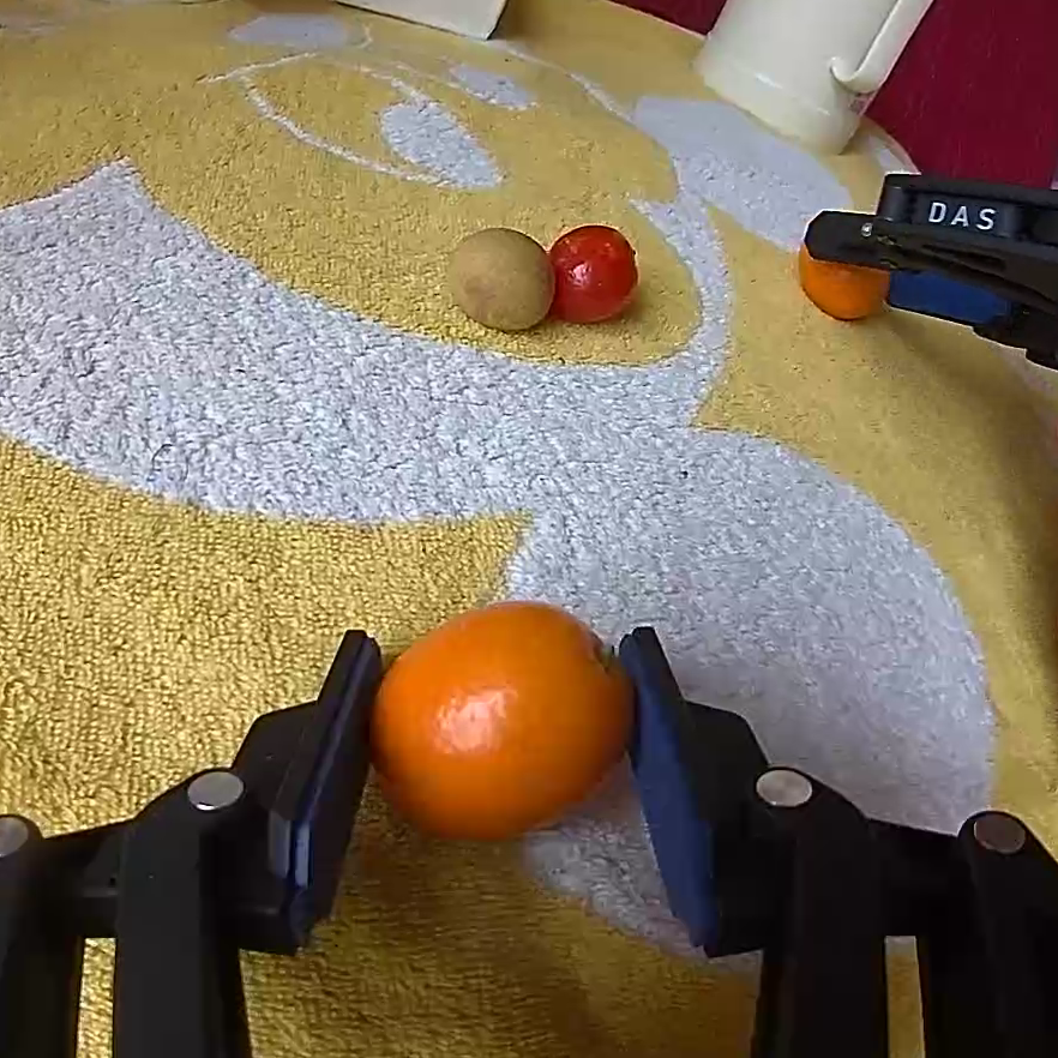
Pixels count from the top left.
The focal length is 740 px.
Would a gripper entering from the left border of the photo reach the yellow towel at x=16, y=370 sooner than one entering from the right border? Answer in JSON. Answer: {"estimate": "yes"}
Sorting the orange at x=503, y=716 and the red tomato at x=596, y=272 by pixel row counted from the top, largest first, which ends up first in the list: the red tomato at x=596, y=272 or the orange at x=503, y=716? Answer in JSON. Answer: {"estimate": "the orange"}
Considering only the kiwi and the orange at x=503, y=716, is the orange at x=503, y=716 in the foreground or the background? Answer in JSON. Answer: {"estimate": "the foreground"}
